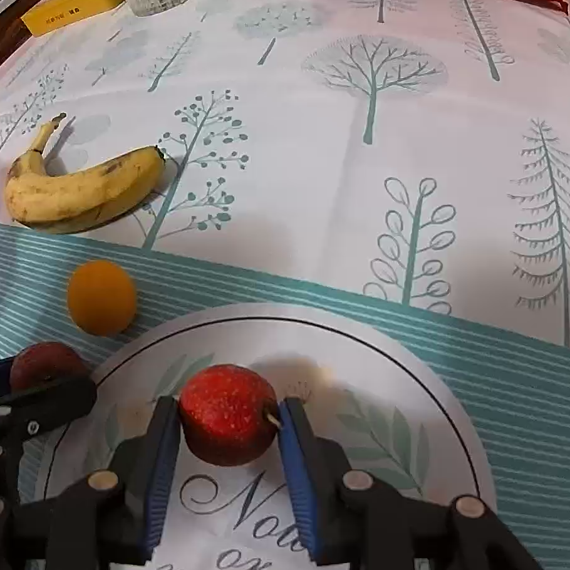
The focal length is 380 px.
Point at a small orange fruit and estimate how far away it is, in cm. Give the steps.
Position in the image: (99, 287)
Edges: (101, 260), (101, 335)
Span in pixels = 335 − 260 = 75 px
Actual span ≈ 3.4 cm
Distance = focal length × actual span / span in pixels = 380 × 3.4 / 75 = 17.2 cm
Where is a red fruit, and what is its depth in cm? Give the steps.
Position in the image: (225, 403)
Edges: (228, 364), (228, 465)
Span in pixels = 465 − 364 = 101 px
Actual span ≈ 3.2 cm
Distance = focal length × actual span / span in pixels = 380 × 3.2 / 101 = 12.0 cm
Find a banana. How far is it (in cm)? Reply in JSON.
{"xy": [82, 200], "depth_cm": 19.0}
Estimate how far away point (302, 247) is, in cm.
17.0
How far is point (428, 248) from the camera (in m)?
0.153
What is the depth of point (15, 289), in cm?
21.5
